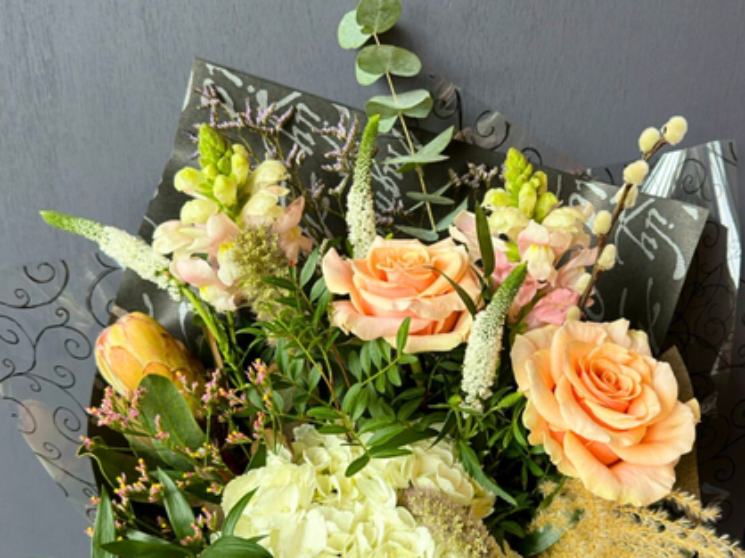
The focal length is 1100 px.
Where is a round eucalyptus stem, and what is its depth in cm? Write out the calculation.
Location: (409, 141)
Edges: (375, 34), (433, 230)
Size in pixels = √((433 - 375)² + (230 - 34)²) = 204 px
Real size ≈ 13.7 cm
Distance from the camera = focal length × real size / size in pixels = 1100 × 13.7 / 204 = 73.9 cm
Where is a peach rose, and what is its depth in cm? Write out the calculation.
Location: (605, 409)
Edges: (535, 330), (672, 487)
Size in pixels = √((672 - 535)² + (487 - 330)²) = 208 px
Real size ≈ 11.2 cm
Distance from the camera = focal length × real size / size in pixels = 1100 × 11.2 / 208 = 59.2 cm
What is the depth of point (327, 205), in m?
0.736
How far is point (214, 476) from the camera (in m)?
0.678
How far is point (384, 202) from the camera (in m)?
0.747
